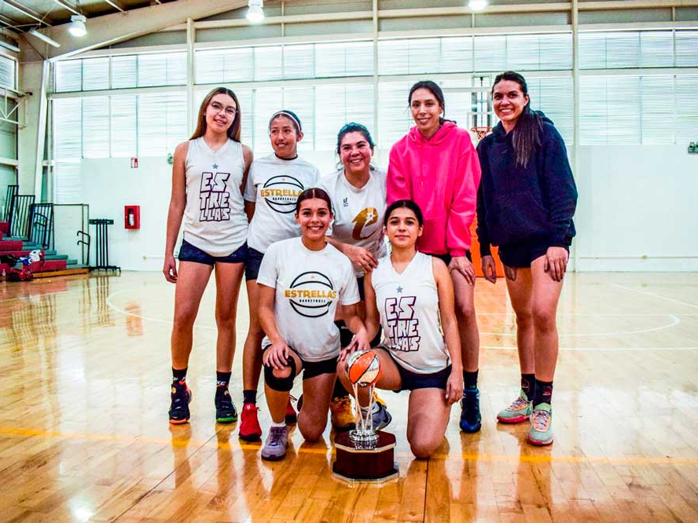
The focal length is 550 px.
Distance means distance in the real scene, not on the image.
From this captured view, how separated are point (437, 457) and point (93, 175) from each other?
14156 millimetres

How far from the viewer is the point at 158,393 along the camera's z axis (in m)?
3.20

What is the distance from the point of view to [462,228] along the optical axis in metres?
2.44

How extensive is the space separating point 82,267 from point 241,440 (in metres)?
12.8

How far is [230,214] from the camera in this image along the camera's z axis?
8.78ft

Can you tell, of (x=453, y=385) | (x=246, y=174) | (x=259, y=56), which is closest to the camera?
(x=453, y=385)

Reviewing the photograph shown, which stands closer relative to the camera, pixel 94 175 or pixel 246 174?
pixel 246 174

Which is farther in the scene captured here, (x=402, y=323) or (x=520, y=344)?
(x=520, y=344)

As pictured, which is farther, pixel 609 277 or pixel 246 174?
pixel 609 277

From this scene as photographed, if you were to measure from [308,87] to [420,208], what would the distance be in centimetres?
1151

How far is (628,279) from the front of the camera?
11.1 meters

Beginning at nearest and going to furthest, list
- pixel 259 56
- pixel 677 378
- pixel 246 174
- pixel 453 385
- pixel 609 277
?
pixel 453 385 → pixel 246 174 → pixel 677 378 → pixel 609 277 → pixel 259 56

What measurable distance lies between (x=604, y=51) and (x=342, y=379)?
12846 mm

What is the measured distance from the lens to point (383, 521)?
168cm

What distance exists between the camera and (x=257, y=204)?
2.70m

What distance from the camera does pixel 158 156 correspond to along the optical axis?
14.0 meters

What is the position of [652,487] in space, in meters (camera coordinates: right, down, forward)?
(1.05, 0.78, 1.90)

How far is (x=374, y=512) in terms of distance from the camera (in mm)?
1741

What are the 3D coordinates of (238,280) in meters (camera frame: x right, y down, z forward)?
(-0.54, 0.10, 2.74)

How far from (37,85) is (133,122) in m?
2.82

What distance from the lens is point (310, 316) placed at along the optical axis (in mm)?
2382

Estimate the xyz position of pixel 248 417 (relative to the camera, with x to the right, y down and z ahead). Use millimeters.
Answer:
(-441, 687, 2447)

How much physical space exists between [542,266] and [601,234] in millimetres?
11332
